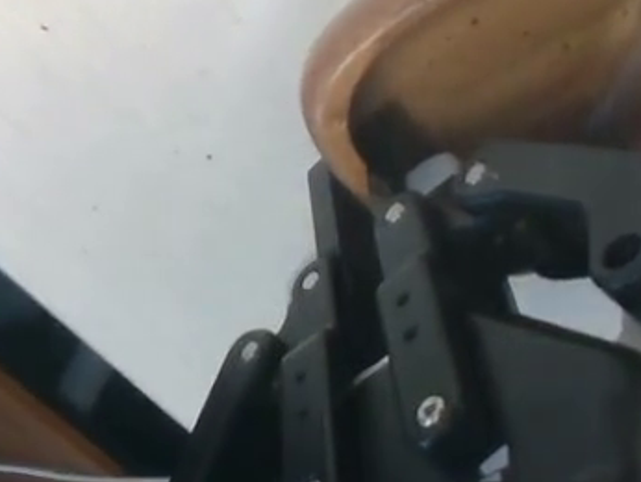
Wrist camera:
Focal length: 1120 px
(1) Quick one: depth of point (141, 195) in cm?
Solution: Approx. 46 centimeters
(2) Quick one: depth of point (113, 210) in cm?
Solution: Approx. 47 centimeters
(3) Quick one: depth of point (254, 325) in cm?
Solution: Approx. 50 centimeters
